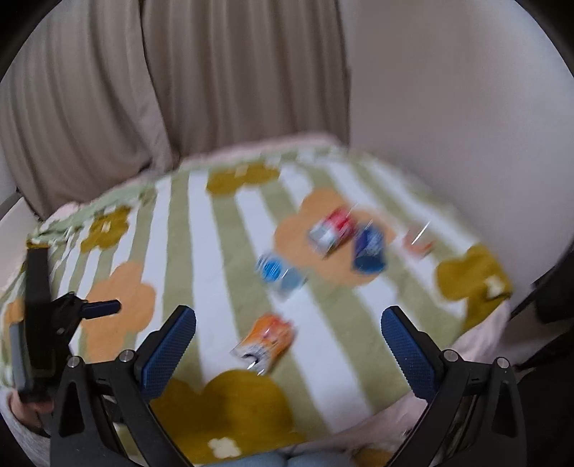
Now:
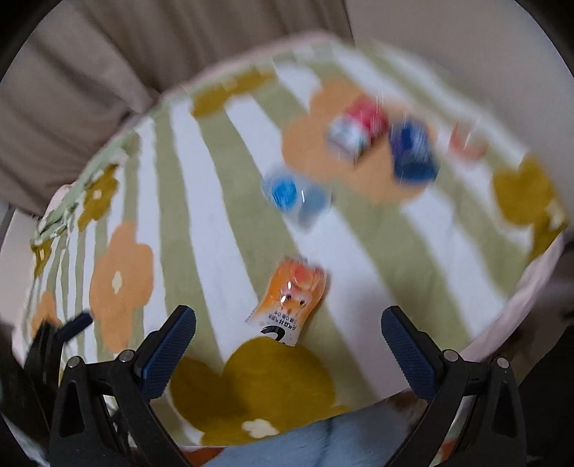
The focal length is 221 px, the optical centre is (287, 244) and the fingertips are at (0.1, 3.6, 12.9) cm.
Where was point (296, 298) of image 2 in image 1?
[271, 338]
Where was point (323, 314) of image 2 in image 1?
[289, 356]
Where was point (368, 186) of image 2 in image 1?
[332, 273]
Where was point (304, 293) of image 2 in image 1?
[277, 335]
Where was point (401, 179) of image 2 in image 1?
[358, 269]
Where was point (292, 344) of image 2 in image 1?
[263, 373]
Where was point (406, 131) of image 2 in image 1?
[366, 233]
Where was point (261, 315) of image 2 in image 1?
[243, 347]
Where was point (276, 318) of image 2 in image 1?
[254, 350]
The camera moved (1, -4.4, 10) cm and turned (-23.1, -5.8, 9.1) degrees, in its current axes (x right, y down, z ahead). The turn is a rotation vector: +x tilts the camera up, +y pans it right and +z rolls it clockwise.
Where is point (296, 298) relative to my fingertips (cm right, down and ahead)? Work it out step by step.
Same point in image 1: (271, 338)
Lens distortion: too large to triangulate
Depth ≈ 20.4 cm
Right of the camera = (x − centre x) × depth ÷ focal length = (296 − 287) × 20.4 ÷ 221 = 0.8 cm
Down from the camera = (y − centre y) × depth ÷ focal length = (298 − 244) × 20.4 ÷ 221 = 5.0 cm
Offset = (right, down, depth) − fingertips = (0.8, 5.0, 20.4) − (0.1, 3.6, 12.9) = (0.7, 1.4, 7.5) cm
Between the fingers? no
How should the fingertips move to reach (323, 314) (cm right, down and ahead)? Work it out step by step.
Same point in image 1: (289, 356)
Lens distortion: too large to triangulate
Depth ≈ 23.5 cm
Right of the camera ≈ 4.0 cm
Down from the camera ≈ 7.7 cm
Offset = (right, down, depth) − fingertips = (4.0, 7.7, 23.5) − (0.1, 3.6, 12.9) = (3.9, 4.1, 10.6) cm
Between the fingers? no
